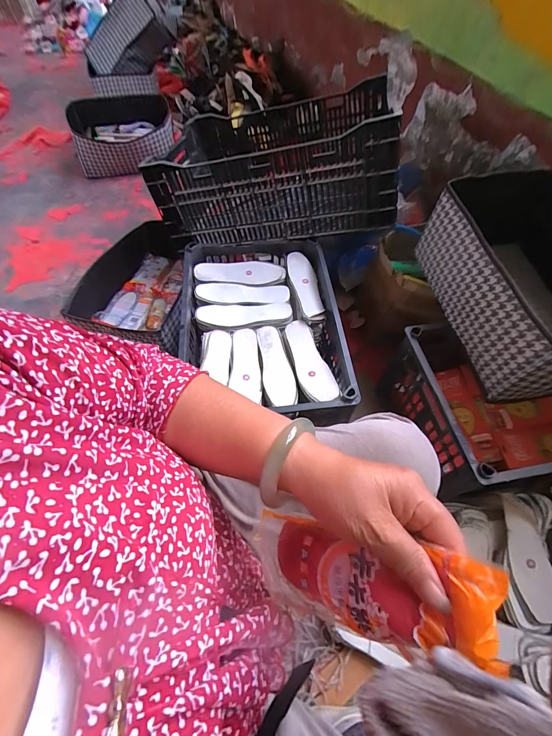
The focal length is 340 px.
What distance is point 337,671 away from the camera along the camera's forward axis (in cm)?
63.5

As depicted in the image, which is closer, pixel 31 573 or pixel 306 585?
pixel 31 573

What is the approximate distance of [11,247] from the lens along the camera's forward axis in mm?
1344

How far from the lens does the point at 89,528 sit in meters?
0.176

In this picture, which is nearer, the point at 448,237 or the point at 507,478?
the point at 507,478

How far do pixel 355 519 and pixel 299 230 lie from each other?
2.687 ft

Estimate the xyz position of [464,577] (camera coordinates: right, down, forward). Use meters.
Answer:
(0.110, 0.122, 0.196)

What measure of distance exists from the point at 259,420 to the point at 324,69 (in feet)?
5.668

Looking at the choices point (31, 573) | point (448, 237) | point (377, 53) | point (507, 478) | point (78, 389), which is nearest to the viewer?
point (31, 573)

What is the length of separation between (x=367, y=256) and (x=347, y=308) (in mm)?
174

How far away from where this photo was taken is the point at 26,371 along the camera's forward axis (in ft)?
0.644

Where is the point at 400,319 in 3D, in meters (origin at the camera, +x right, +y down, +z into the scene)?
(0.333, -0.130, 0.898)

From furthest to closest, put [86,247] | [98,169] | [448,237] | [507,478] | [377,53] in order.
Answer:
[98,169] > [86,247] > [377,53] > [448,237] > [507,478]

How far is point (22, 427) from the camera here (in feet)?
0.590

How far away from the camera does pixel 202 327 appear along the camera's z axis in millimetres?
805

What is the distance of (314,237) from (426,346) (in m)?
0.396

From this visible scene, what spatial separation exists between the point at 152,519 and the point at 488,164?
118.1cm

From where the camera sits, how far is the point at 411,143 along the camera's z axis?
1.137 m

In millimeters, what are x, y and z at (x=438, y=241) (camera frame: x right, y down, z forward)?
(346, -270, 715)

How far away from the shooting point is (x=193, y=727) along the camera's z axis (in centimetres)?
18.8

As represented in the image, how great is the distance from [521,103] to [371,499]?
1066 mm

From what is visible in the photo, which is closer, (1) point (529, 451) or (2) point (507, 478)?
(2) point (507, 478)

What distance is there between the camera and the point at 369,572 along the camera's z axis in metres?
0.231
